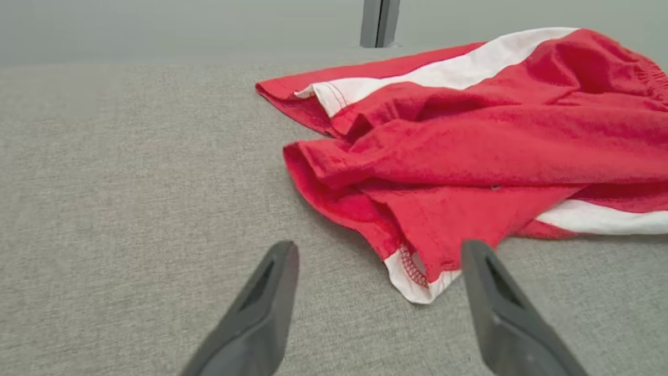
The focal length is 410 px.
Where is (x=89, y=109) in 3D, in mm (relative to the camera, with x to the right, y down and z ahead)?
(-164, -53, 302)

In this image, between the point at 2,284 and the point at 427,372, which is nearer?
the point at 427,372

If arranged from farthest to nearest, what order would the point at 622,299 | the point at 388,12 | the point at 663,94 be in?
the point at 388,12
the point at 663,94
the point at 622,299

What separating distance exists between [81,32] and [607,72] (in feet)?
2.016

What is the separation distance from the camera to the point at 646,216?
0.213 metres

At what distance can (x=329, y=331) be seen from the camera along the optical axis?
176mm

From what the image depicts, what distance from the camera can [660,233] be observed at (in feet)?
0.734

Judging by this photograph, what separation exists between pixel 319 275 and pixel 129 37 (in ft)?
1.770

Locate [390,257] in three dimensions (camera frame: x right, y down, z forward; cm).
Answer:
(2.7, 3.4, 19.8)

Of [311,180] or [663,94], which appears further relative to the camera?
[663,94]

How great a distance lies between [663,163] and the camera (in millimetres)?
223

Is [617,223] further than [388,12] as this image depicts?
No

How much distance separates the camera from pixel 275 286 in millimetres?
84

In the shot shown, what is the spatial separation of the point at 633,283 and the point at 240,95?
0.286 meters

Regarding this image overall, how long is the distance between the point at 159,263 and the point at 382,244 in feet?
0.345

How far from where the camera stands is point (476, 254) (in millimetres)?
92

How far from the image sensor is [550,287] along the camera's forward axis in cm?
19.4

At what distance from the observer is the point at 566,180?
0.219 meters

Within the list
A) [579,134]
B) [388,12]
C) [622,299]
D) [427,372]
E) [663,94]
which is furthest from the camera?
[388,12]

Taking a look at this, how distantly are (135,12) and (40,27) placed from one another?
0.372ft

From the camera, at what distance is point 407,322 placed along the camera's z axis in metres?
0.180

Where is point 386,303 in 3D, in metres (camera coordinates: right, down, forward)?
(0.024, 0.054, 0.186)

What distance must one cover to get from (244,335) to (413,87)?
221 millimetres
